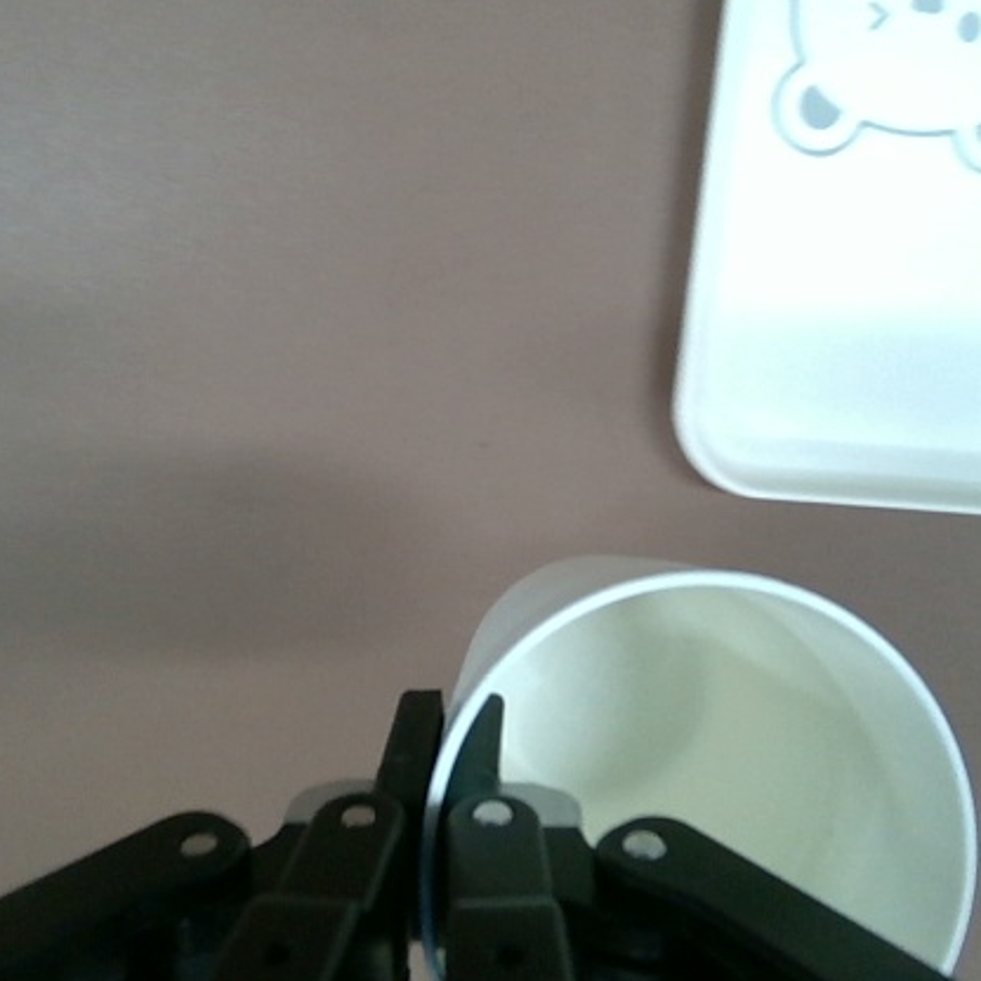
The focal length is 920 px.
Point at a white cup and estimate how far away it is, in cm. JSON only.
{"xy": [725, 703], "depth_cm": 19.7}
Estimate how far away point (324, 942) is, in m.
0.09
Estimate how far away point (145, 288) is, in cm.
30.3
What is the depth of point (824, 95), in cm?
30.0
